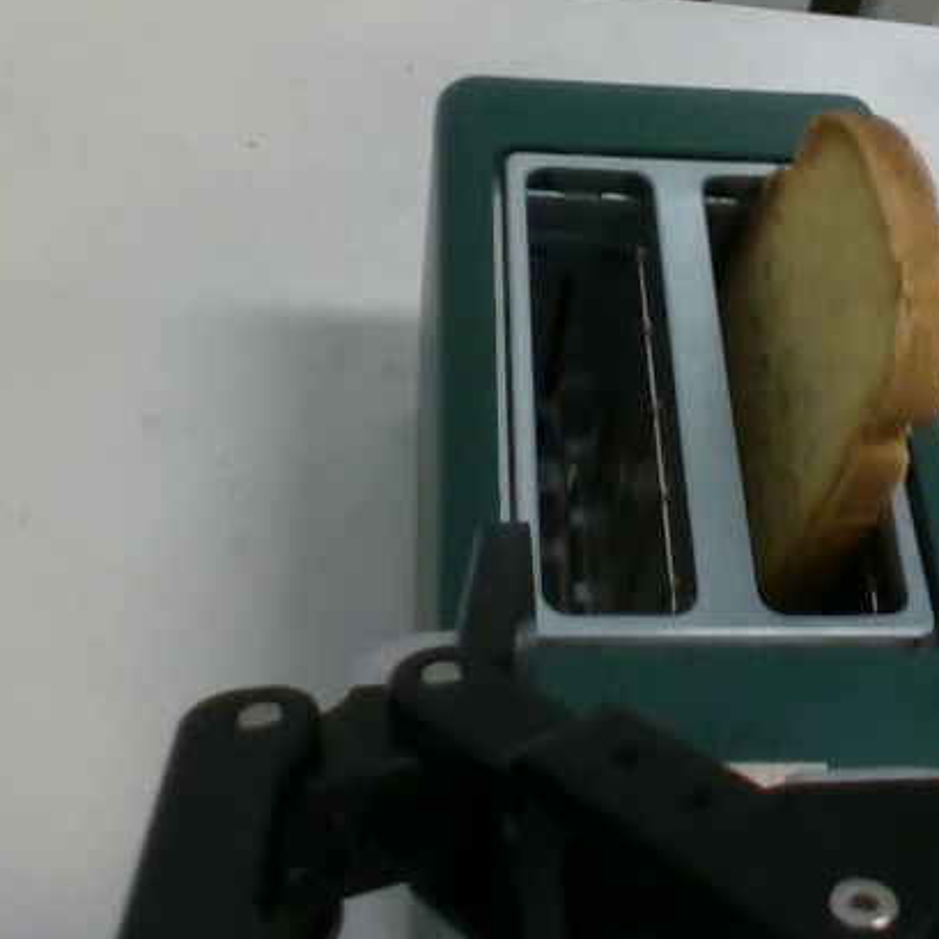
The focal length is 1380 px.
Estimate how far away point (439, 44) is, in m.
0.651
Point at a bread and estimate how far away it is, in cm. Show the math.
Pixel: (834, 297)
Opposite edges: (835, 113), (835, 568)
Apparent size = 568 - 113 = 455 px
True size ≈ 11.4 cm
Distance = focal length · true size / apparent size = 1380 · 11.4 / 455 = 34.6 cm
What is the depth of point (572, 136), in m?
0.391
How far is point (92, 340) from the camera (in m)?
0.530
